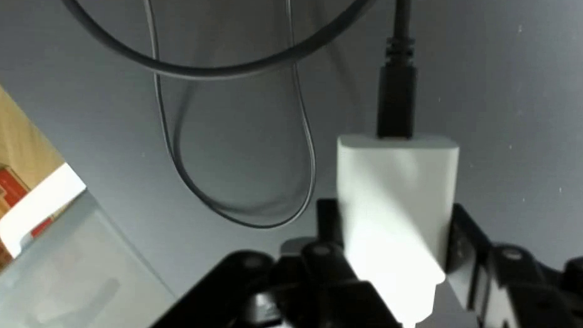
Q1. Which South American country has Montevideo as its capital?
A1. Uruguay

Q2. Is the distance from the camera to the surface at (487, 96) greater than the distance to the small white boxy adapter at pixel (396, 202)?
A2. Yep.

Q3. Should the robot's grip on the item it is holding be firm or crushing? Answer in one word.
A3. Firm

Q4. For the surface at (349, 119) and the surface at (434, 269), which is farther from the camera?
A4. That would be the surface at (349, 119).

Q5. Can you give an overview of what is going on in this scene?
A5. A black gripper is holding a white boxy device with a black plug connected to its top. Dark cords loop across the grey area behind it. At the left edge there is a translucent panel with a white edge, along with a bit of wood-coloured surface and something red.

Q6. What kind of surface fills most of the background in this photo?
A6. Most of the background is a smooth, plain grey surface.

Q7. What's the camera's distance to the surface at (367, 98)?
A7. It's about 36.1 cm away.

Q8. How long would a straight line from the small white boxy adapter at pixel (396, 202) to the surface at (521, 325) be?
A8. roughly 6.4 cm

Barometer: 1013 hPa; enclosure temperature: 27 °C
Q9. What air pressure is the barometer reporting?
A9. 1013 hPa

